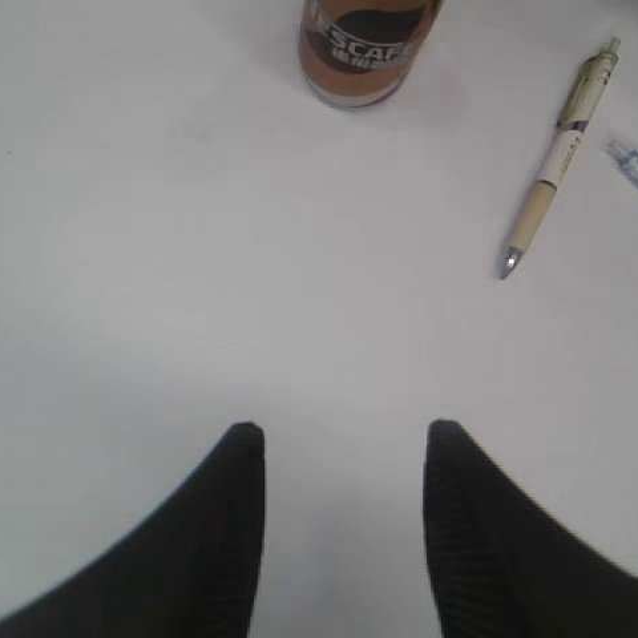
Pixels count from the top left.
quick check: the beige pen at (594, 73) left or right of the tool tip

right

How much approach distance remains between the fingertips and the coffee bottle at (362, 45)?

around 19.2 cm

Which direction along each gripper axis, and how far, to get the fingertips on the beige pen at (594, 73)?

13.4 cm to the right, 5.8 cm up and 26.7 cm forward

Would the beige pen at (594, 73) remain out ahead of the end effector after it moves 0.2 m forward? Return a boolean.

true

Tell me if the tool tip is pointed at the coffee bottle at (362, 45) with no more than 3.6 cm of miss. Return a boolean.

false

